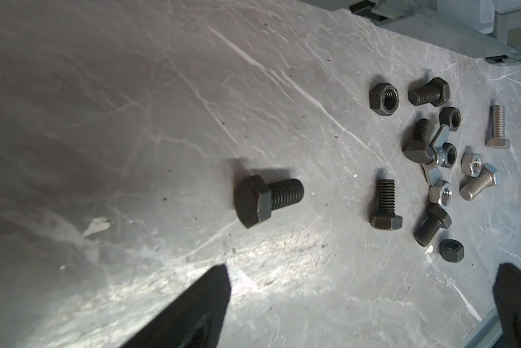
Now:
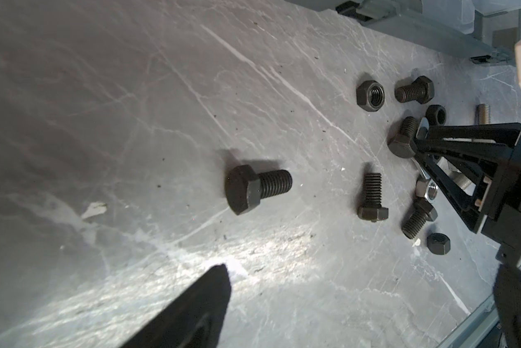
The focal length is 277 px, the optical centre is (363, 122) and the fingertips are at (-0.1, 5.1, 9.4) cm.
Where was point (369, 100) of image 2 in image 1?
[383, 103]
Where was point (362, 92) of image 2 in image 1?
[376, 95]
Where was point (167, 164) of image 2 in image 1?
[174, 175]
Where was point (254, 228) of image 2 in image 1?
[264, 240]
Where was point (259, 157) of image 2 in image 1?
[269, 166]
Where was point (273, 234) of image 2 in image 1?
[283, 245]
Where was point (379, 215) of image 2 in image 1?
[393, 224]
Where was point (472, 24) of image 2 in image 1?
[492, 22]
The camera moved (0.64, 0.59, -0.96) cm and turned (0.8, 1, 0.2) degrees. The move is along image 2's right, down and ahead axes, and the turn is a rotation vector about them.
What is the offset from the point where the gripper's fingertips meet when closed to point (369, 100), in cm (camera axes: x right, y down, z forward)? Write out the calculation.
Match in image 1: (383, 103)
Lens distortion: small
Without the rotation = (383, 103) rotated by (-0.8, -1, -0.2) degrees = (378, 107)
Shift in x = 378 − 369 = 9 px, too small to triangulate
Depth by eye ≈ 21.5 cm
Right of the camera = (x − centre x) × depth ÷ focal length = (369 − 363) × 21.5 ÷ 277 = 0.5 cm
Down from the camera = (y − centre y) × depth ÷ focal length = (100 − 122) × 21.5 ÷ 277 = -1.7 cm
From the fingertips = (right, down, depth) − fingertips = (0.5, -1.7, 21.5) − (-0.1, 5.1, 9.4) = (0.6, -6.8, 12.1) cm
Between the fingers? no
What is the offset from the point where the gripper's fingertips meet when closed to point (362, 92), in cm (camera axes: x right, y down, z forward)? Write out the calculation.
Match in image 1: (376, 95)
Lens distortion: small
Without the rotation = (376, 95) rotated by (-0.8, -1, -0.2) degrees = (371, 99)
Shift in x = 371 − 362 = 9 px, too small to triangulate
Depth by eye ≈ 21.3 cm
Right of the camera ≈ 0.0 cm
Down from the camera ≈ -2.1 cm
From the fingertips = (right, down, depth) − fingertips = (0.0, -2.1, 21.3) − (-0.1, 5.1, 9.4) = (0.1, -7.2, 11.9) cm
Between the fingers? no
